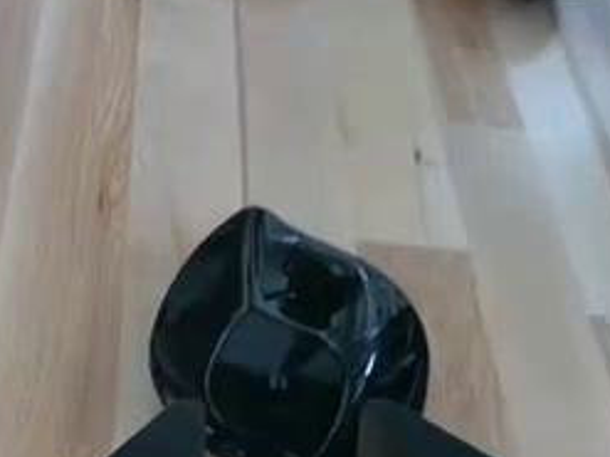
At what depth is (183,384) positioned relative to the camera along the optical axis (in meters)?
0.225

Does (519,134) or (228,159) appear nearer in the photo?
(228,159)

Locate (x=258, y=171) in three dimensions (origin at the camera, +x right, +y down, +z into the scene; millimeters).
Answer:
(-20, -22, 323)

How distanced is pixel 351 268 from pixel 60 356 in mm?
97

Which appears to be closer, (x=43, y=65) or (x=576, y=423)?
(x=576, y=423)

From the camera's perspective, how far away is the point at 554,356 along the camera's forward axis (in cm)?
30.1

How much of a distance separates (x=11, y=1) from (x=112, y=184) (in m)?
0.115

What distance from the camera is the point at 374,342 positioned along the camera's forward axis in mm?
240

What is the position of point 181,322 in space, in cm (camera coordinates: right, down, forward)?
(-3.7, 2.8, 23.6)

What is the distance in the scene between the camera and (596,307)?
1.058ft

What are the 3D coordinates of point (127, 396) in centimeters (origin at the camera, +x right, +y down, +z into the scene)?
(-5.7, 5.3, 24.6)

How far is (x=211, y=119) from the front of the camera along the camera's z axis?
336 millimetres

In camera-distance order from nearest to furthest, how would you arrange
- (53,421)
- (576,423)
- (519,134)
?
(53,421)
(576,423)
(519,134)

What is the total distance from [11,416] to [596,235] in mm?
246

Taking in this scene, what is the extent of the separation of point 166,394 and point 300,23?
224 millimetres

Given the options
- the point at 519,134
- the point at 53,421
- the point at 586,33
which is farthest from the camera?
the point at 586,33

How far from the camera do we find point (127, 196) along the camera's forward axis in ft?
0.977

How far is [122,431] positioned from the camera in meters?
0.238

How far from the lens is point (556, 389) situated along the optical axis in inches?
11.48

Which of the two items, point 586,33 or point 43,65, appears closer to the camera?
point 43,65

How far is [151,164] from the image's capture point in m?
0.311

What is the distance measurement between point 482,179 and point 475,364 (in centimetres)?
9.6

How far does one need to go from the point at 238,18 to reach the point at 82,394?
0.685ft
